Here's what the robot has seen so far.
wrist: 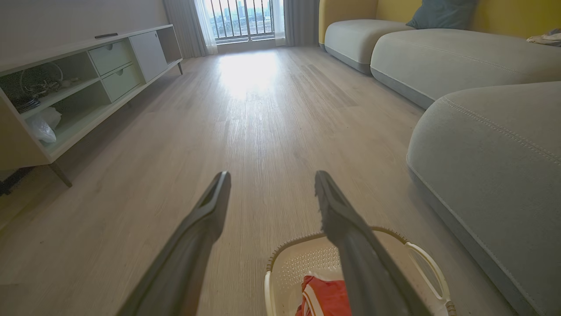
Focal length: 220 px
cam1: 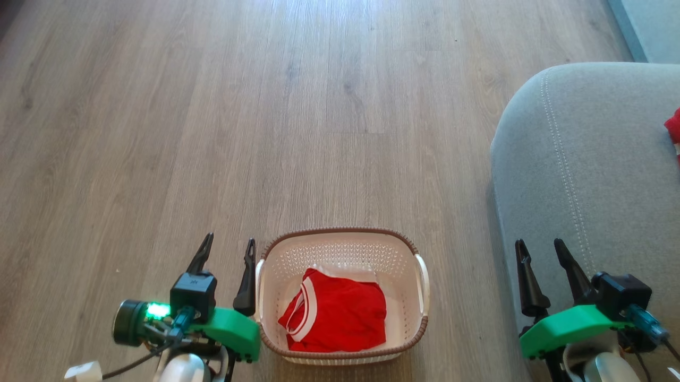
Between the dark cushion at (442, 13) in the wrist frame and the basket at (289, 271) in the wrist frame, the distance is 1.9 m.
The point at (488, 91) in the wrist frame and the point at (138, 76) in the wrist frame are 1.8 m apart.
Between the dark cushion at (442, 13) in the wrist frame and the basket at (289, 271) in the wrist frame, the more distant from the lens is the dark cushion.
